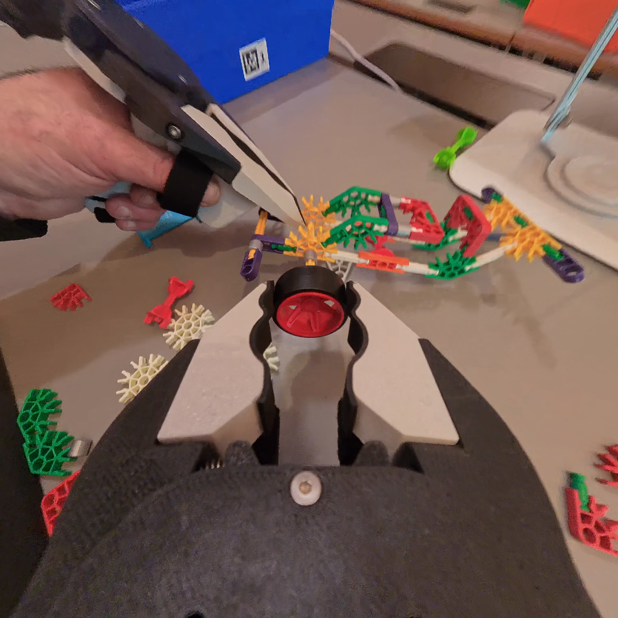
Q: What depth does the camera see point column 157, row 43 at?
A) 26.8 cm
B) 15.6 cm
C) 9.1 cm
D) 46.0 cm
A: B)
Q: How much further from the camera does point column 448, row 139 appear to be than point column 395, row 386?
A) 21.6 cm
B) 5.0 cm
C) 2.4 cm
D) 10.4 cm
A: A)
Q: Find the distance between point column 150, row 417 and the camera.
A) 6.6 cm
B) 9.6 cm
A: A)
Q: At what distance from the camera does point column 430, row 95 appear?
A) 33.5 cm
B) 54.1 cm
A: A)
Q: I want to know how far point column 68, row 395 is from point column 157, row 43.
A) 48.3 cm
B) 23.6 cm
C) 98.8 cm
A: B)
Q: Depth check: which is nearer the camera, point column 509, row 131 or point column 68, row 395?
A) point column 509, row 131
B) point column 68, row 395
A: B)
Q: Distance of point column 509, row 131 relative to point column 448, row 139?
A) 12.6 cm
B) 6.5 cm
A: B)
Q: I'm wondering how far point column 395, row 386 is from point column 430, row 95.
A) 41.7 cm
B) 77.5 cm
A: A)
